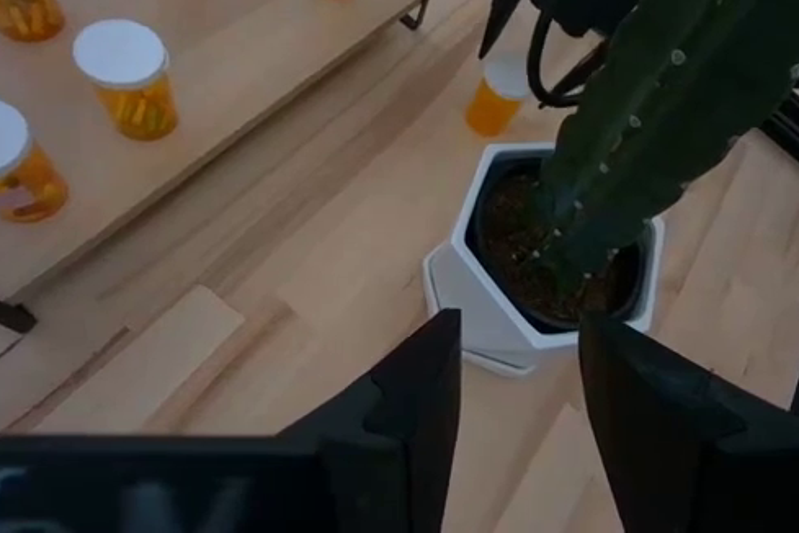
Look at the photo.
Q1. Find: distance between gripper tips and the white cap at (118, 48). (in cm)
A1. 31.7 cm

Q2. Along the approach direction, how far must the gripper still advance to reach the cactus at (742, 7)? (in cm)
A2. 7.9 cm

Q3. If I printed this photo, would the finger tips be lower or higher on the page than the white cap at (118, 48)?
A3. lower

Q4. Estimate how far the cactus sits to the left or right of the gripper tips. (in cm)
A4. right: 7.0 cm

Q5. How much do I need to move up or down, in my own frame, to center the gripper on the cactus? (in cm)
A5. up: 6.8 cm

